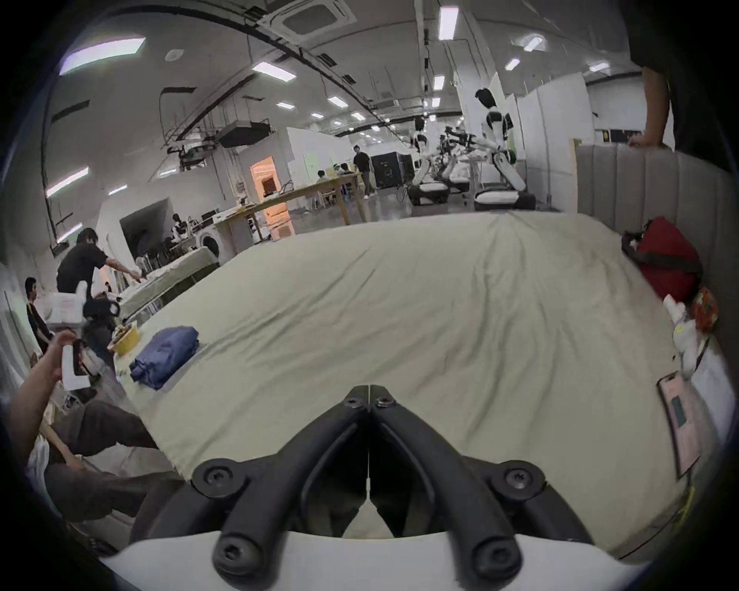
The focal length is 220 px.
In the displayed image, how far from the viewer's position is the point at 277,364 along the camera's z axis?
0.328 metres

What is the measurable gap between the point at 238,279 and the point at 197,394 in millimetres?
629

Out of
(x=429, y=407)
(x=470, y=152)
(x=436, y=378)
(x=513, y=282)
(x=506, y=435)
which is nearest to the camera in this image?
(x=506, y=435)

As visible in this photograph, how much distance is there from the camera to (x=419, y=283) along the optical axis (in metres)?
0.456

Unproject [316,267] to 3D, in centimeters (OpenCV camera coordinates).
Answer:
(-16.6, -8.8, 67.1)

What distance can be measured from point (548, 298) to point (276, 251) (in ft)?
3.663

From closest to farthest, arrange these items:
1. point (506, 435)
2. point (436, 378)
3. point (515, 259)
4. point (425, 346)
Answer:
point (506, 435)
point (436, 378)
point (425, 346)
point (515, 259)

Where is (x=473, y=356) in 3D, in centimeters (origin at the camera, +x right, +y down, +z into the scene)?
(14.0, 8.1, 26.6)

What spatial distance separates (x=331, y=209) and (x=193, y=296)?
5.697 m

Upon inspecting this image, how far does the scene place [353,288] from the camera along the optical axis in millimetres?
498

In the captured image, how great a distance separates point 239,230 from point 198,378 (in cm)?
281.2

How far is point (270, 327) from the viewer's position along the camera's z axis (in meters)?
0.430

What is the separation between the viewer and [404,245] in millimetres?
678

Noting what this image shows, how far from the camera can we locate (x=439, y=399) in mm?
226

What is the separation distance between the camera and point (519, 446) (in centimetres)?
15.0

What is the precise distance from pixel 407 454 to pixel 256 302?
0.592m

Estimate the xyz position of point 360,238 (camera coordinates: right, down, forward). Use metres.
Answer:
(-0.035, -0.234, 0.865)

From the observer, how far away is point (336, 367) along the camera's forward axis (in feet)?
0.998

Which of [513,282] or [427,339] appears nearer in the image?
[427,339]

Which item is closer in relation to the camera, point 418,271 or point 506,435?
point 506,435

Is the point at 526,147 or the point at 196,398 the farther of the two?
the point at 526,147

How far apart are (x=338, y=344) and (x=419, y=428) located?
280 mm

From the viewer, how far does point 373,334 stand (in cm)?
34.8
